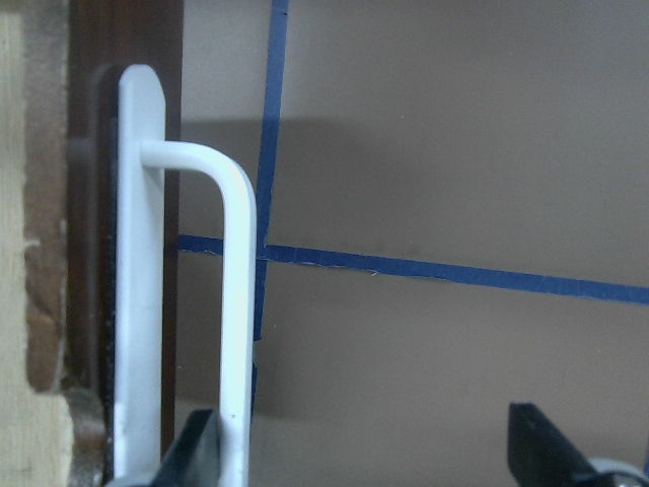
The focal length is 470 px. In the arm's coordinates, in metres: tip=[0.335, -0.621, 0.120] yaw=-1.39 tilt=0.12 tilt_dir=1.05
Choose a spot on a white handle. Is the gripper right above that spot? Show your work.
White handle: at (145, 152)
Where the gripper would land: (366, 339)
Gap right in the picture: about -0.059 m
Gap up in the picture: about 0.086 m
Picture right, in the arm's axes = (cos(yaw), sin(yaw)) = (cos(-1.39), sin(-1.39)) = (0.180, -0.984)
Picture up, in the arm's axes = (-sin(yaw), cos(yaw)) = (0.984, 0.180)
Move = gap right * picture right + gap up * picture up = -0.059 * (0.180, -0.984) + 0.086 * (0.984, 0.180) = (0.074, 0.074) m
Target = tip + move = (0.335, -0.621) + (0.074, 0.074) = (0.409, -0.547) m
Distance to move = sqrt(0.074^2 + 0.074^2) = 0.105 m
Lined up (within 0.02 m)? 0.105 >= 0.02, so no
